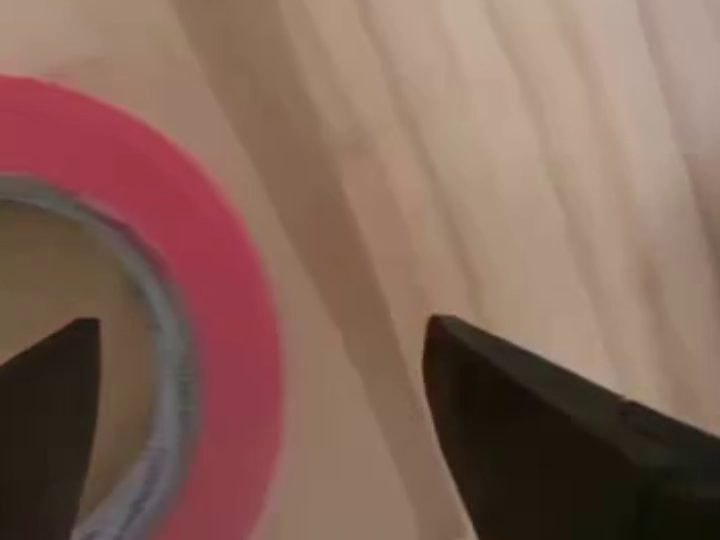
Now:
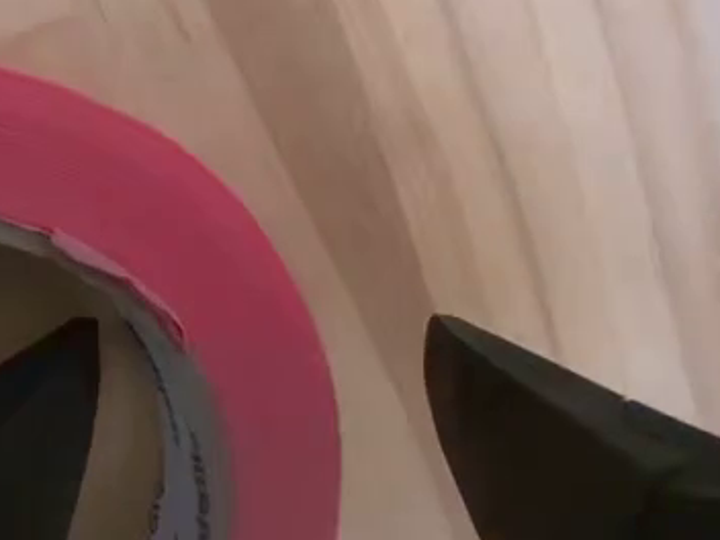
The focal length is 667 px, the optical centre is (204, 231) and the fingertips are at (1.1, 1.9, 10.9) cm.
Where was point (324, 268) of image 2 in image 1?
[285, 246]
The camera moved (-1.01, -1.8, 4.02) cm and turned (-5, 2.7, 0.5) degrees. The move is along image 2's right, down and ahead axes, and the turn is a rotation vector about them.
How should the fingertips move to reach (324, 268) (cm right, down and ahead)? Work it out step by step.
Same point in image 1: (285, 246)
Lens distortion: small
Corrected for the turn = (285, 246) rotated by (5, -2.7, -0.5) degrees = (253, 187)
Disparity in y = 187 - 268 = -81 px
Pixels from centre = 187 - 231 = -44 px
Depth = (focal length · move down - pixels from centre · move ahead) / disparity = (667 · (-1.8) - (-44) · 4.02) / (-81) = (-1200.6 - (-176.88)) / (-81) = -1023.72 / (-81) = 12.6 cm
Right of the camera = (x - centre x) · depth / focal length = (324 - 204) · 12.6 / 667 = 2.3 cm
Down from the camera = (y - centre y) · depth / focal length = (268 - 231) · 12.6 / 667 = 0.7 cm
Offset = (right, down, depth) - fingertips = (2.3, 0.7, 12.6) - (1.1, 1.9, 10.9) = (1.2, -1.2, 1.7) cm
Between the fingers? no
